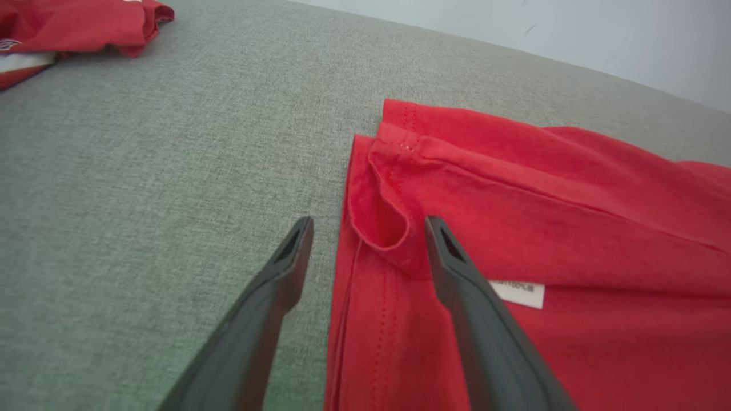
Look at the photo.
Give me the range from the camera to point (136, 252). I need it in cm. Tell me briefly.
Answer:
Looks like 10.6 cm.
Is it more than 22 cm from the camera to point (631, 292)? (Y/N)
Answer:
N
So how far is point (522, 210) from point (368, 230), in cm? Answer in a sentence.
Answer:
It comes to 6.6 cm.
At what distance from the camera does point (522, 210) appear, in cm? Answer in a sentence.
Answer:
The camera is 11.6 cm from point (522, 210).
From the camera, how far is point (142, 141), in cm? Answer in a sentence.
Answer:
The camera is 13.4 cm from point (142, 141).
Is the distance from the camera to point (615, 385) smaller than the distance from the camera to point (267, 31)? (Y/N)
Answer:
Y
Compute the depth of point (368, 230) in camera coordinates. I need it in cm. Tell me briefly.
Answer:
Roughly 11.2 cm.
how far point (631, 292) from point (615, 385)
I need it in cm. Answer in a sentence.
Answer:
I'd say 3.9 cm.
